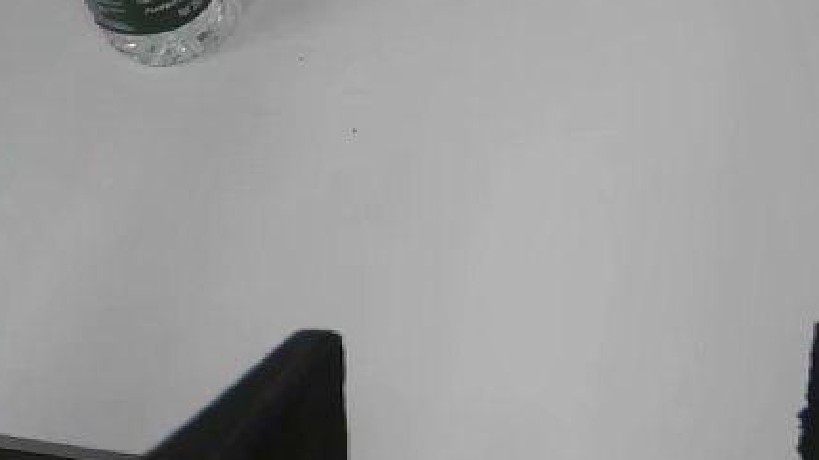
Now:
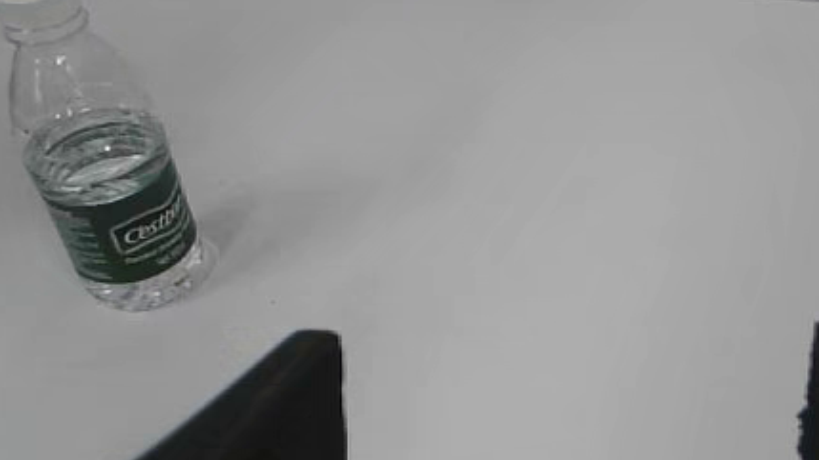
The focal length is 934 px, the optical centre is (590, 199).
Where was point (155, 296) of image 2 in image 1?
[180, 51]
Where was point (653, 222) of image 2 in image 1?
out of view
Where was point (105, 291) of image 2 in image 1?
[129, 44]
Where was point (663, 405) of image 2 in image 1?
[700, 169]
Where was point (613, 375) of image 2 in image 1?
[650, 138]
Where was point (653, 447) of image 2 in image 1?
[690, 209]
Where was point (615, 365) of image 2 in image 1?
[652, 129]
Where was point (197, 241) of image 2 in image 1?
out of view
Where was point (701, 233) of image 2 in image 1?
out of view
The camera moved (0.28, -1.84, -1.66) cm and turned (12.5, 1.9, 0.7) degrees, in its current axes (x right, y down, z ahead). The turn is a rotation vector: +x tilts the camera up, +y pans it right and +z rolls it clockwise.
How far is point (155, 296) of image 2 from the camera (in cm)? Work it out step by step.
Same point in image 1: (180, 51)
Lens distortion: small
Without the rotation = (180, 51) rotated by (-12.5, -1.9, -0.7) degrees = (146, 261)
Shift in y = 261 - 296 = -35 px
Pixels from centre = 261 - 199 = 62 px
Depth = (focal length · move down - pixels from centre · move ahead) / shift = (934 · (-1.84) - 62 · (-1.66)) / (-35) = (-1718.56 - (-102.92)) / (-35) = -1615.64 / (-35) = 46.2 cm
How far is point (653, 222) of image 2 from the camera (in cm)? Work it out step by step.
Same point in image 1: out of view, so can't triangulate
Depth ≈ 55.0 cm
